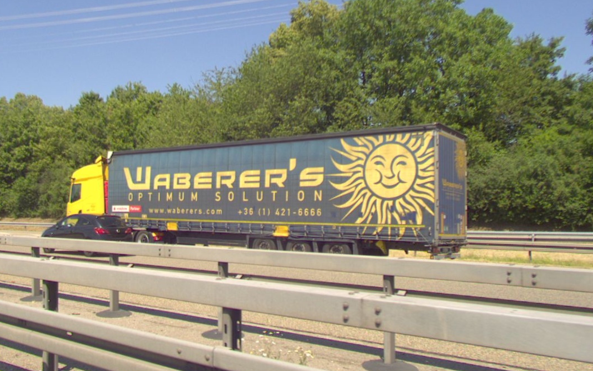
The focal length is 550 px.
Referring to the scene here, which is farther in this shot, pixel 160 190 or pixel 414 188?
pixel 160 190

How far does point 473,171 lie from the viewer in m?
14.9

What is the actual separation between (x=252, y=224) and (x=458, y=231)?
632 centimetres

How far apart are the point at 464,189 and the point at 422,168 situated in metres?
1.22

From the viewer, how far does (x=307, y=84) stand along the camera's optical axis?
4079 centimetres

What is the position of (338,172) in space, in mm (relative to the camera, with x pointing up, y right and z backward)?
(367, 1205, -16882)

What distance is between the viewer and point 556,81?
135 ft

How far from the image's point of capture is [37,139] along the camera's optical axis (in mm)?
56504

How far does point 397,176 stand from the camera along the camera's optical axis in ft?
52.4

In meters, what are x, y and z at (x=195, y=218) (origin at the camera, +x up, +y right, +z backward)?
(-1.17, -3.62, -19.62)

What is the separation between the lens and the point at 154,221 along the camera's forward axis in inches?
681

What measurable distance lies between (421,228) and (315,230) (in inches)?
129

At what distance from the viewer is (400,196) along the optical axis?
52.2ft

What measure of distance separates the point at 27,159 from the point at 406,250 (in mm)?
51415

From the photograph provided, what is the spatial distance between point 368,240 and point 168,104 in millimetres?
45063

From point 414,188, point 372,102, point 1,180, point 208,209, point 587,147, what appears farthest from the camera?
point 1,180

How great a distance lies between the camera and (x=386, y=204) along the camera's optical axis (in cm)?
1606

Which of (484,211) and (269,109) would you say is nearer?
(484,211)

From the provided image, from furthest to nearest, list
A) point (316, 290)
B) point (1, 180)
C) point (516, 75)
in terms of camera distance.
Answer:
point (1, 180), point (516, 75), point (316, 290)

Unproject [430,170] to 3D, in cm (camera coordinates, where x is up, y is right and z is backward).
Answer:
(38, 348, -1549)

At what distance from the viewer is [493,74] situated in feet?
127

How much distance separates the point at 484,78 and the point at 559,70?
5906 millimetres

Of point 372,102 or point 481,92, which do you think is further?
point 372,102
